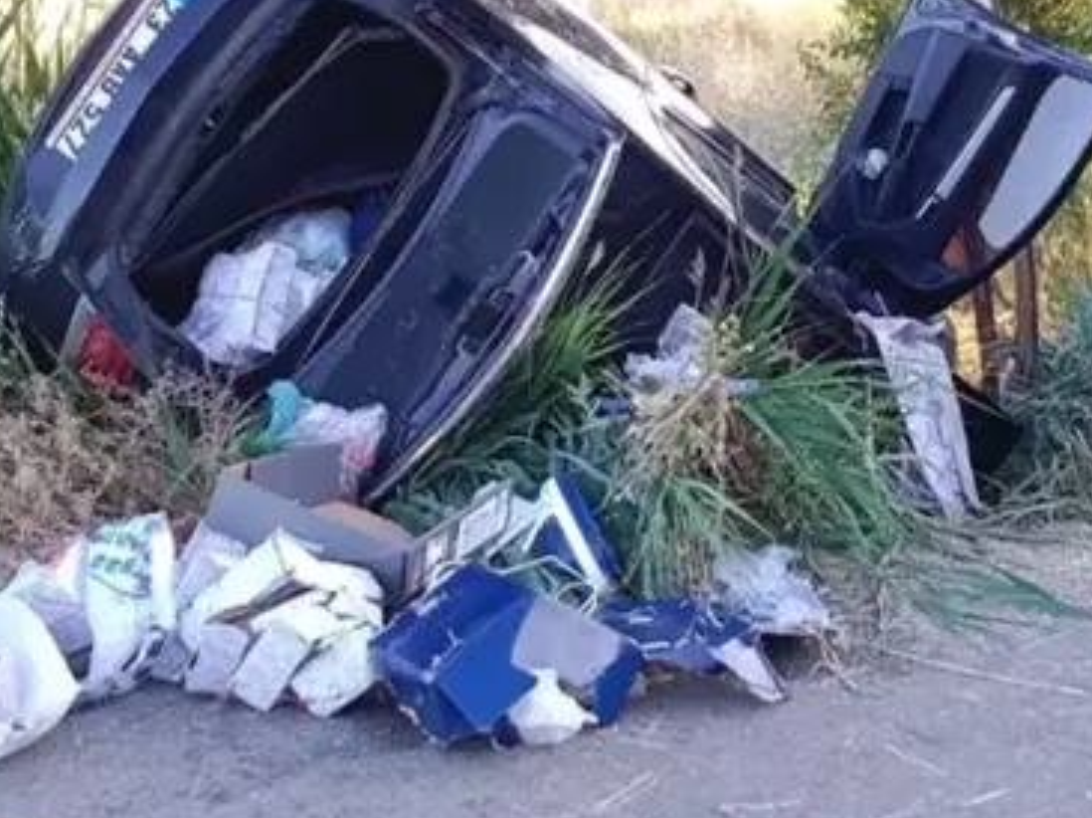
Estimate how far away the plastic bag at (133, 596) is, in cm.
456.2
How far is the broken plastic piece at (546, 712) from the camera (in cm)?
402.3
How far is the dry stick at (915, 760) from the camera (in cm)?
399.4
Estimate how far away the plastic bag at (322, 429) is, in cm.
522.3
